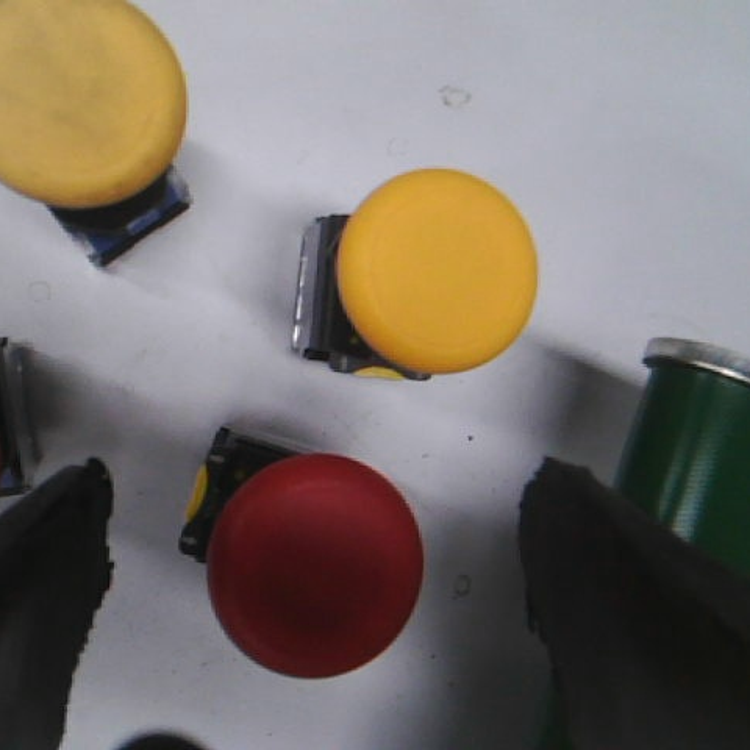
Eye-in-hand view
**Question:** If the yellow button near (66, 86) were nudged slightly to the left from the camera's view, would the yellow button near (66, 86) and the red button near (316, 546) end up closer together or further apart? Return JSON.
**Answer:** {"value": "further apart"}

**Question:** If the picture were mirrored horizontally, on which side of the red button near (316, 546) would the yellow button near (66, 86) show up, right or left? Return JSON.
**Answer:** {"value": "right"}

